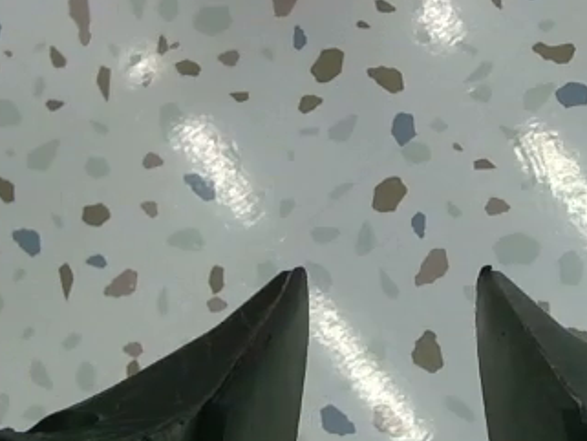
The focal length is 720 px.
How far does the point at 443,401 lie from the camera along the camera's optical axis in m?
0.34

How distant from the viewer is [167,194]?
380 millimetres

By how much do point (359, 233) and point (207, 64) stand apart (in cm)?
11.7

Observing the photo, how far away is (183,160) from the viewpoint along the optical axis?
37.8 centimetres

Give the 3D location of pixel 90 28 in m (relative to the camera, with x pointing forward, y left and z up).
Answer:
(0.396, 0.106, 0.102)

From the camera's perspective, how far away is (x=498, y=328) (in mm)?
118

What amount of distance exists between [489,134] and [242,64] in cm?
12.9

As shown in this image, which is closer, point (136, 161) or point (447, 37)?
point (447, 37)

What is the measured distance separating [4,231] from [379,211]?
205 millimetres

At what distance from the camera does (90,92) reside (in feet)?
1.29

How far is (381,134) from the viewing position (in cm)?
34.6

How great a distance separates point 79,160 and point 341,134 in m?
0.14

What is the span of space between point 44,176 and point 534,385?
1.169ft

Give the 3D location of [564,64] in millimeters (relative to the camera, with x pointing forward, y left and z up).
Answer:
(320, -126, 72)

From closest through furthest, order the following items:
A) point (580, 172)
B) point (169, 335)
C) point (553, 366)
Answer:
point (553, 366), point (580, 172), point (169, 335)

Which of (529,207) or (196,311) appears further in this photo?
(196,311)

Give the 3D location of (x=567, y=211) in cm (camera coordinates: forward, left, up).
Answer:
(31.9, -12.7, 0.4)

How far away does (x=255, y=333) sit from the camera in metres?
0.11

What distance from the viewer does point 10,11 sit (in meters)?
0.41

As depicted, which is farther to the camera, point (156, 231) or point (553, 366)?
point (156, 231)

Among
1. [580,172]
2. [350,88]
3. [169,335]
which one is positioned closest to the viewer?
[580,172]

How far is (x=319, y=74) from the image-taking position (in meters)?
0.36

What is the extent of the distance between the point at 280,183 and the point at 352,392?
0.353 feet
